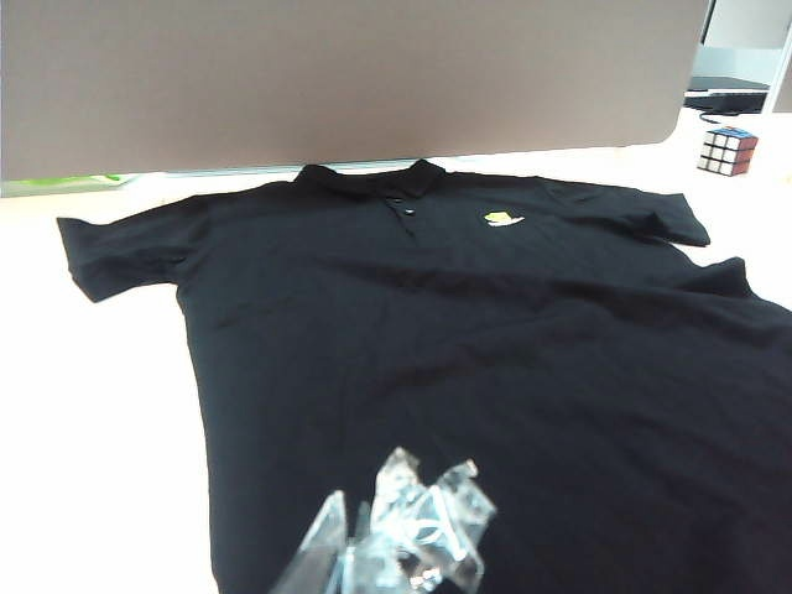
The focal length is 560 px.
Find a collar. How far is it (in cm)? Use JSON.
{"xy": [411, 182], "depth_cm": 73.2}
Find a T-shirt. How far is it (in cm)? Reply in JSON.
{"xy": [517, 324], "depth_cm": 43.2}
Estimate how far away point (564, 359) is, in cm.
40.0
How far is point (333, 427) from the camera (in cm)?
33.5
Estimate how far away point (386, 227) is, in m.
0.611
